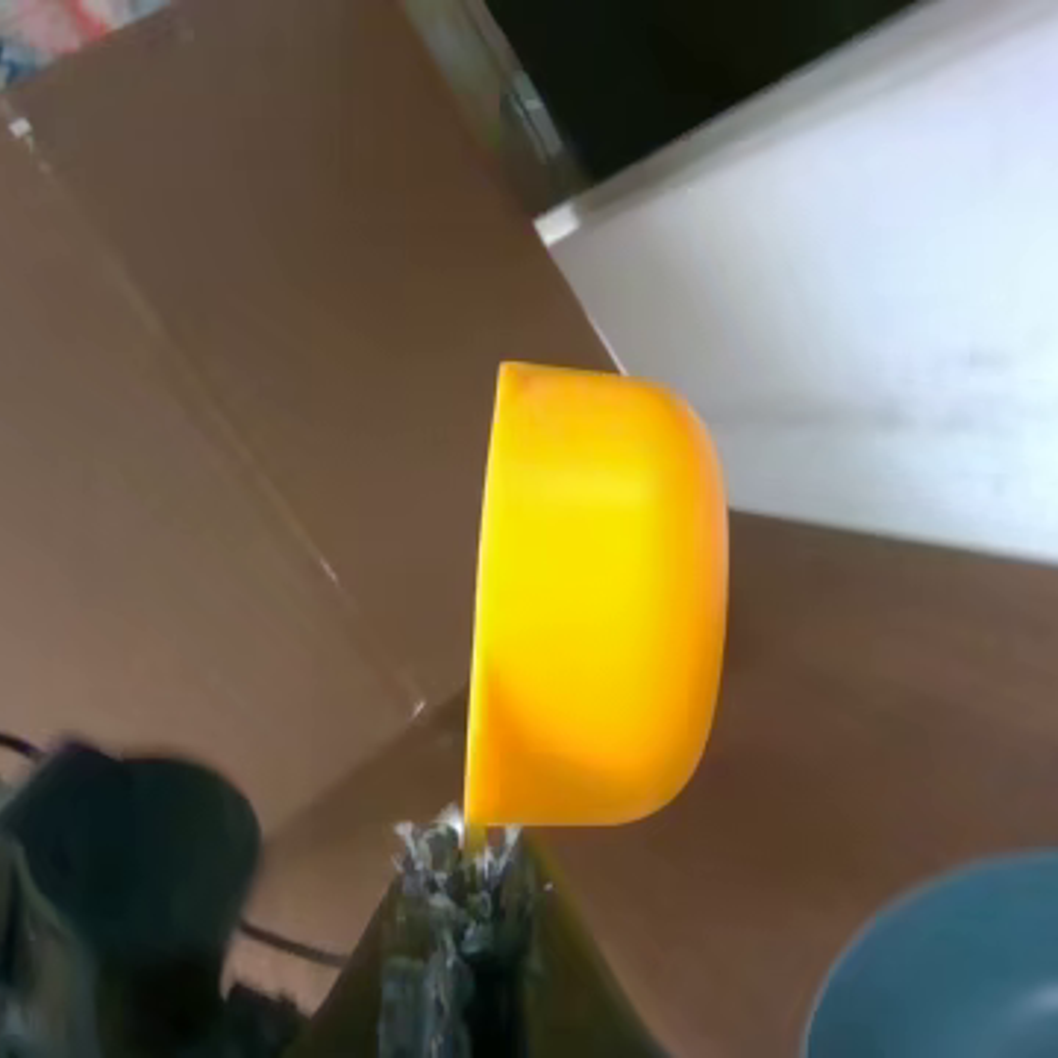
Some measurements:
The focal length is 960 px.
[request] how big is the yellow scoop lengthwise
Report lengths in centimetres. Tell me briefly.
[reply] That's around 4.9 cm.
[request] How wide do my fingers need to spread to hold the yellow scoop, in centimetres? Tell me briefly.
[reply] Maybe 2.6 cm.
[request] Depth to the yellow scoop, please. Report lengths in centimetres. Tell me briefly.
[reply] About 9.4 cm from the camera.
